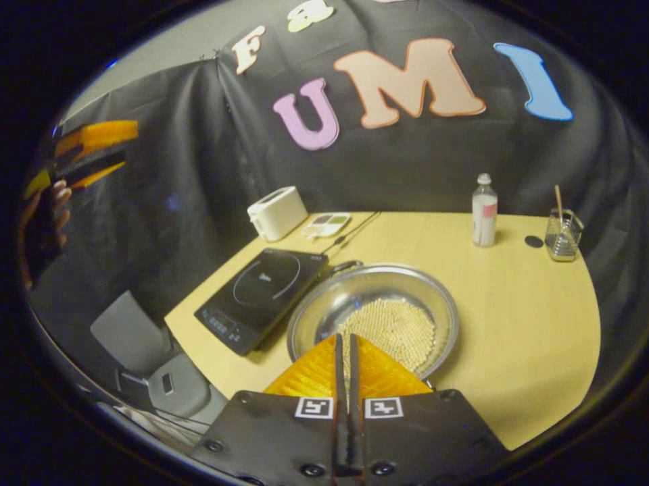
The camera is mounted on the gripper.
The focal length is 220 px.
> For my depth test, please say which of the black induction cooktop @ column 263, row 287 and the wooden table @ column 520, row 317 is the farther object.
The black induction cooktop
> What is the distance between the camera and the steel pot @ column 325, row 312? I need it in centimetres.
38.8 cm
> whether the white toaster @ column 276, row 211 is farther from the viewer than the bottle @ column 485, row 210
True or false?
True
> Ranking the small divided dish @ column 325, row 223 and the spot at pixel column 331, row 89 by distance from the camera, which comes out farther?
The small divided dish @ column 325, row 223
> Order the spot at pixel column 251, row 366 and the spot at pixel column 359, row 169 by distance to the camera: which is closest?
The spot at pixel column 251, row 366
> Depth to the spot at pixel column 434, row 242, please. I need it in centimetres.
53.2 cm
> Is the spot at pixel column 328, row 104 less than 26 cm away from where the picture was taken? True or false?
False
